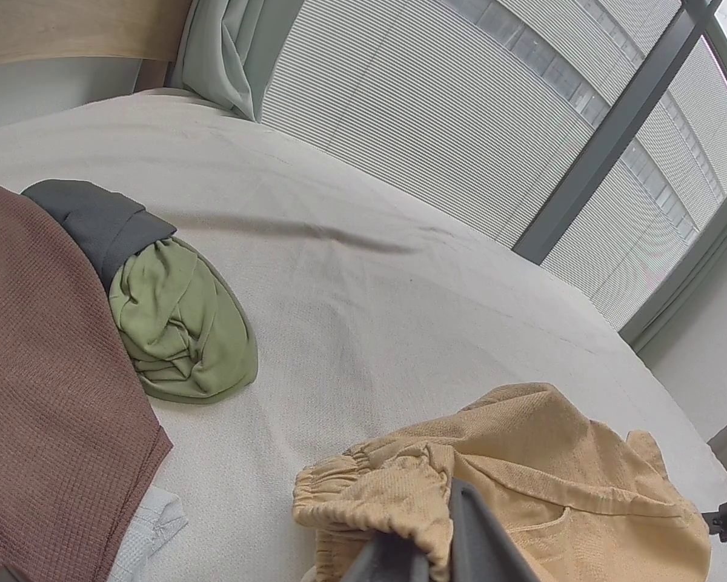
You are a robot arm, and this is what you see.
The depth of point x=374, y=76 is 0.981 meters.
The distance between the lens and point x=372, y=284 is 0.426 meters.
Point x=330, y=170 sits 0.854 meters from the camera.
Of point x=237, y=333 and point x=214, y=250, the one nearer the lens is point x=237, y=333.
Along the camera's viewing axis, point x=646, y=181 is 1.107 meters out.
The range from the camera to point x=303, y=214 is 0.508 meters.
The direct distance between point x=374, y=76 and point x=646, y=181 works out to 1.342 meters.
